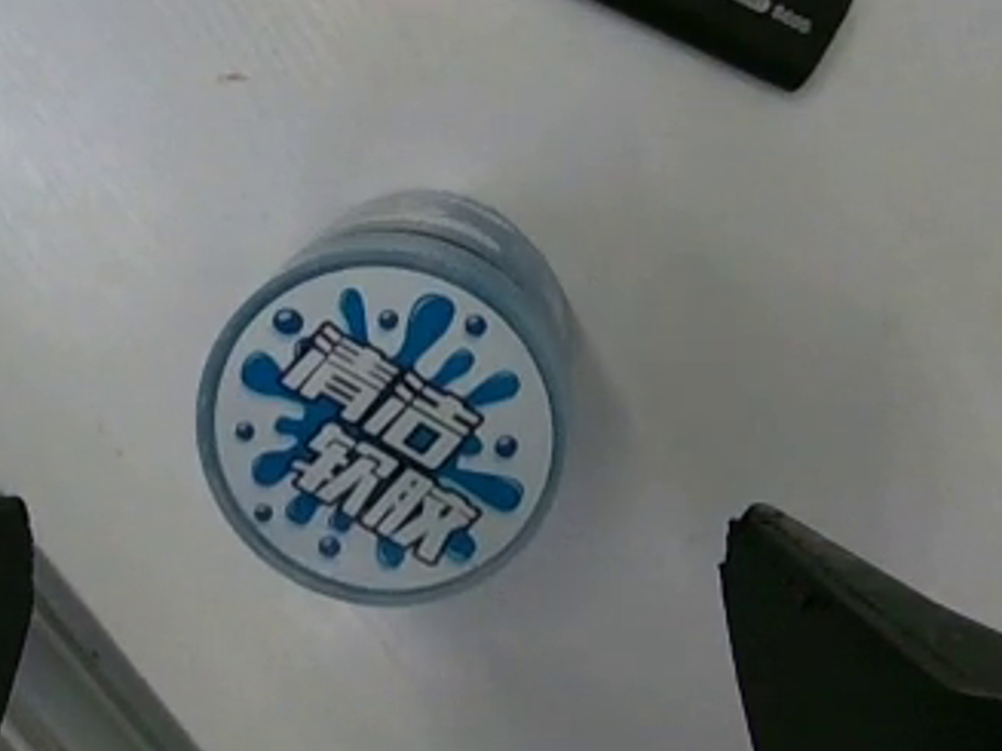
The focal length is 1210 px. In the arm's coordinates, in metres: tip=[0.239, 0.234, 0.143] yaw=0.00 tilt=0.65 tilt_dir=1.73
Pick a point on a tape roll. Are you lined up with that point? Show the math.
Tape roll: at (387, 415)
Going straight down, the gripper lands at: (426, 414)
Gap right in the image ≈ -0.007 m
Gap up in the image ≈ 0.000 m
Image right, in the arm's axes = (cos(yaw), sin(yaw)) = (cos(0.00), sin(0.00)) = (1.000, 0.000)
Image up, in the arm's axes = (-sin(yaw), cos(yaw)) = (0.000, 1.000)
Move = gap right × image right + gap up × image up = -0.007 × (1.000, 0.000) + 0.000 × (0.000, 1.000) = (-0.007, 0.000) m
Goal = tip + move = (0.239, 0.234) + (-0.007, 0.000) = (0.232, 0.234) m
Distance to move = √((-0.007)² + 0.000²) = 0.007 m
Lined up (within 0.02 m)? 0.007 < 0.02, so yes
